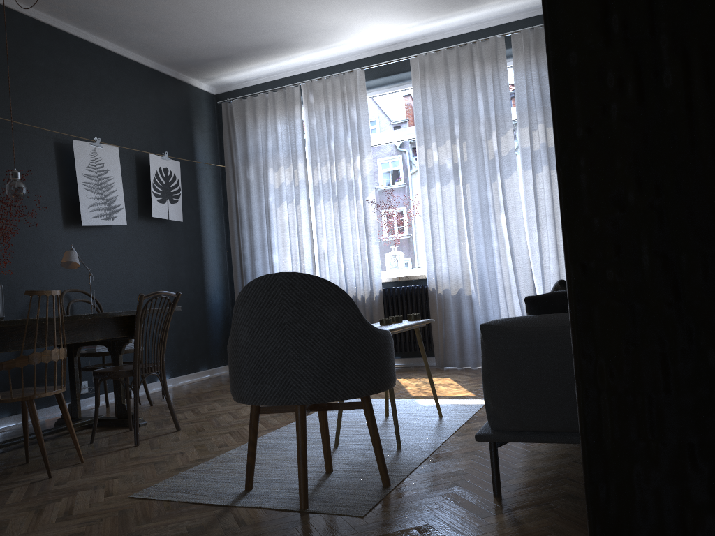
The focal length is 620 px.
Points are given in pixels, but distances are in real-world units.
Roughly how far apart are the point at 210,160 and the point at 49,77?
195 centimetres

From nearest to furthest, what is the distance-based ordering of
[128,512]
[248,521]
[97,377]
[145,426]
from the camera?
1. [248,521]
2. [128,512]
3. [97,377]
4. [145,426]

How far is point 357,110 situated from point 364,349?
3.95 meters

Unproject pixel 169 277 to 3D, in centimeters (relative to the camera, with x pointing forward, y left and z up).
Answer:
(572, 174, 0)

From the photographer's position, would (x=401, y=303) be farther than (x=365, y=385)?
Yes

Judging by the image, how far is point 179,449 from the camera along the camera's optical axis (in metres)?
3.15

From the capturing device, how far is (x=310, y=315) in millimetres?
2088

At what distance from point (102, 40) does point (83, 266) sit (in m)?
1.92

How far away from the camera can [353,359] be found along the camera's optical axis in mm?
2149

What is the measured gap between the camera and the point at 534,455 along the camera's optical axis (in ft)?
8.31

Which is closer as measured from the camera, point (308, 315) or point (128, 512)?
point (308, 315)

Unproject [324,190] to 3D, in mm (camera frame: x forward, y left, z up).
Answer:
(5848, 313, 822)

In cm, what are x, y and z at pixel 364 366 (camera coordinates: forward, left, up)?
(217, -3, -31)

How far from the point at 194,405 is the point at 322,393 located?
8.77 feet

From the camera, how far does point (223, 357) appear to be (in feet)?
20.9

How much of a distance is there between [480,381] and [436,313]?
3.41ft

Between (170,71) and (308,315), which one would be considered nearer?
(308,315)

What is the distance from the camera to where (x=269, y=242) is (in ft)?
20.1

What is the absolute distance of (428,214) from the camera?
215 inches

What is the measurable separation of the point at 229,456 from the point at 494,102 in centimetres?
369

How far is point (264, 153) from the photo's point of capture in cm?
614

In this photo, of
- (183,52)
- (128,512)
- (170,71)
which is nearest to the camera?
(128,512)

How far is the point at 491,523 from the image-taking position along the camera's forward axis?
1856mm
